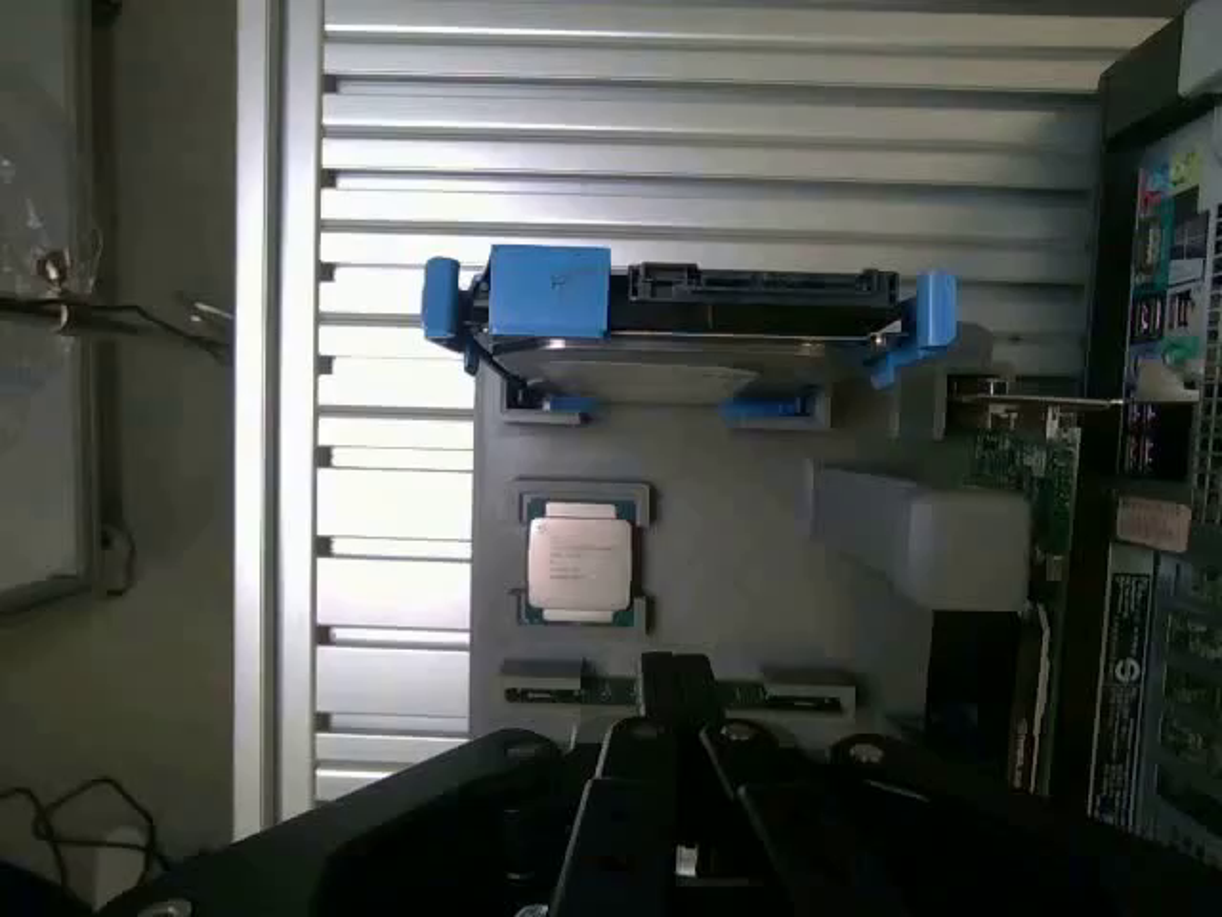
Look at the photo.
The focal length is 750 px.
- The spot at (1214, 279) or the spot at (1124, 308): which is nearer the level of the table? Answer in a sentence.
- It's the spot at (1124, 308).
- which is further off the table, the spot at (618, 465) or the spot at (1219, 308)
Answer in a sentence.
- The spot at (1219, 308) is higher.
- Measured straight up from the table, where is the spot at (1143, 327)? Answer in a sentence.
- Its height is 2.6 cm.
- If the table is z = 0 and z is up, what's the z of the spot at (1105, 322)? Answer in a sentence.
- Its height is 1.7 cm.
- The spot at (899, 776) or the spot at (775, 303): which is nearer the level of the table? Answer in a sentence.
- It's the spot at (775, 303).
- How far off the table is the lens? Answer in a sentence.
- It's 32.3 cm up.
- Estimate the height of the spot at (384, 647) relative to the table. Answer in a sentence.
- Its height is 0.0 cm.
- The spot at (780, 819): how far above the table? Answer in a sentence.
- Its height is 24.2 cm.
